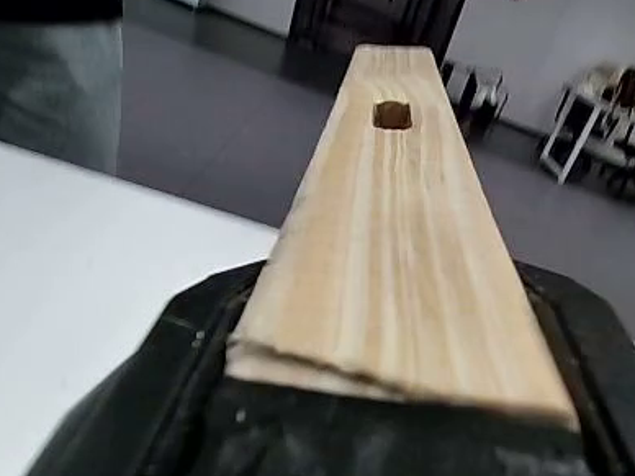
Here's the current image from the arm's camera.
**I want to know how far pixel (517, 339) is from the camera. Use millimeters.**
62

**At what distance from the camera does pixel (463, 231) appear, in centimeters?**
8.1

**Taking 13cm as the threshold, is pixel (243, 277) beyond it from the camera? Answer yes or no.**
no

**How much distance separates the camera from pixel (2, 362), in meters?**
0.272

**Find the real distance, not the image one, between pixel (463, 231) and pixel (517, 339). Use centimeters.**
2.4

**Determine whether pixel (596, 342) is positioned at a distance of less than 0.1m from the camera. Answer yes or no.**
yes

